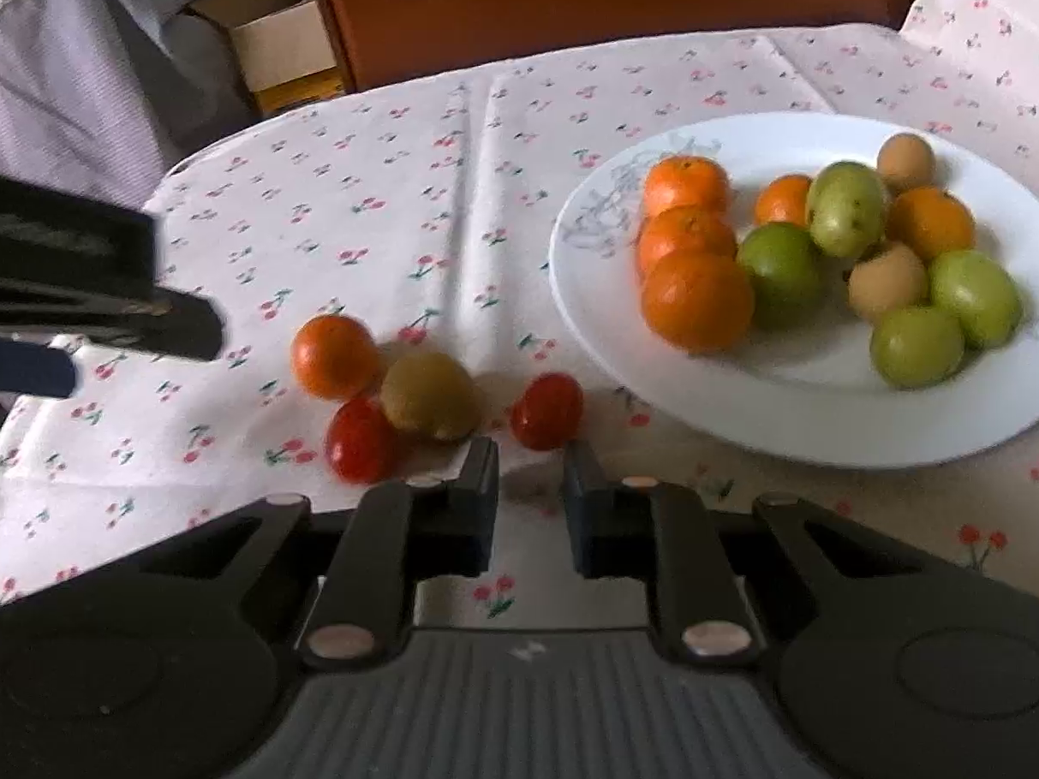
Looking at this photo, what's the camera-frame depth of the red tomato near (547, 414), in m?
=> About 0.166 metres from the camera.
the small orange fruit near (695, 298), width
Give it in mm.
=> That'd be about 32 millimetres.
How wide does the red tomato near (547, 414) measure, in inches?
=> Looks like 0.7 inches.
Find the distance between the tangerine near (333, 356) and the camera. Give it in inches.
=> The camera is 7.7 inches from the tangerine near (333, 356).
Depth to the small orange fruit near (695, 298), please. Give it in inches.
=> I'd estimate 6.5 inches.
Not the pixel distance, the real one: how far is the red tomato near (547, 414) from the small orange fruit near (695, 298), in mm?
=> I get 50 millimetres.
